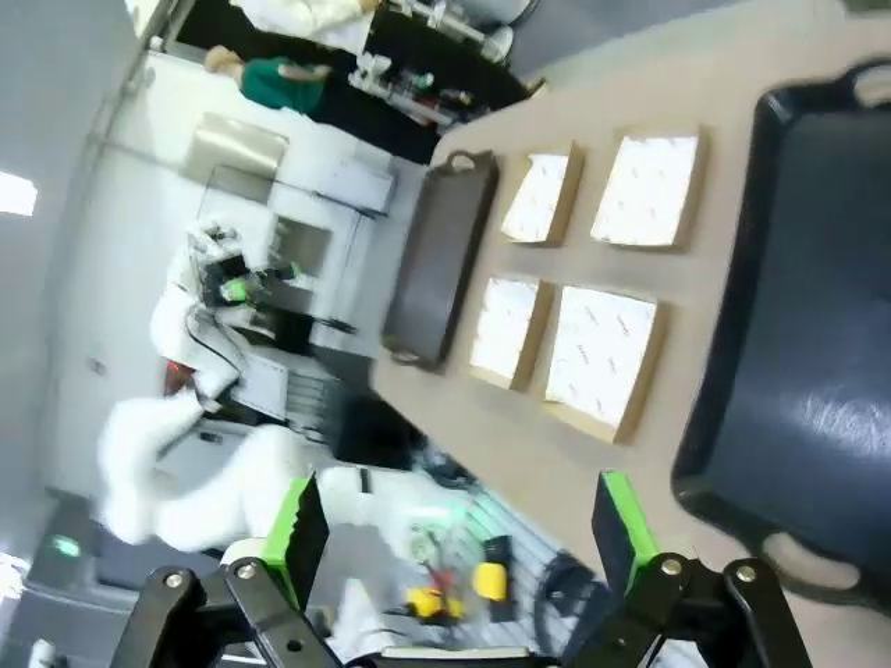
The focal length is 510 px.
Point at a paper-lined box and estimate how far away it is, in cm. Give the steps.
Pixel: (511, 323)
Opposite edges: (497, 384), (522, 281)
Size in pixels = √((522 - 497)² + (384 - 281)²) = 106 px
True size ≈ 14.1 cm
Distance = focal length · true size / size in pixels = 510 · 14.1 / 106 = 67.8 cm
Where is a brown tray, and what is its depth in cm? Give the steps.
Pixel: (455, 198)
Opposite edges: (408, 362), (469, 154)
Size in pixels = √((469 - 408)² + (362 - 154)²) = 217 px
True size ≈ 41.5 cm
Distance = focal length · true size / size in pixels = 510 · 41.5 / 217 = 97.5 cm
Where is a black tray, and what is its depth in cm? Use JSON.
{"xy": [784, 452], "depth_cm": 31.9}
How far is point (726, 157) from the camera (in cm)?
42.2
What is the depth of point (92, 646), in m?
2.32
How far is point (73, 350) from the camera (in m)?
3.27
